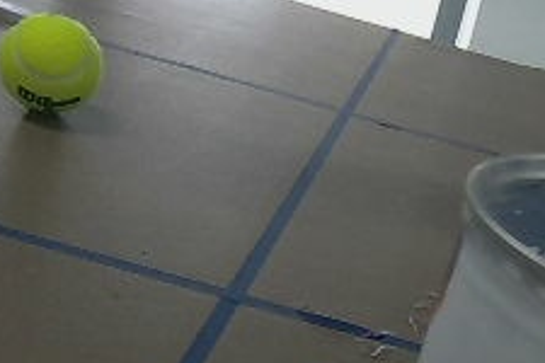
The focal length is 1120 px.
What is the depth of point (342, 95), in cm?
100.7
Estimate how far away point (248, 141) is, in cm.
82.9
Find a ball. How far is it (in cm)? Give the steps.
Pixel: (52, 56)
Edges: (50, 15), (50, 112)
Apparent size = 112 - 15 = 97 px
True size ~ 6.4 cm
Depth = focal length * true size / apparent size = 1120 * 6.4 / 97 = 73.9 cm
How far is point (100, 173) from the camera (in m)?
0.706
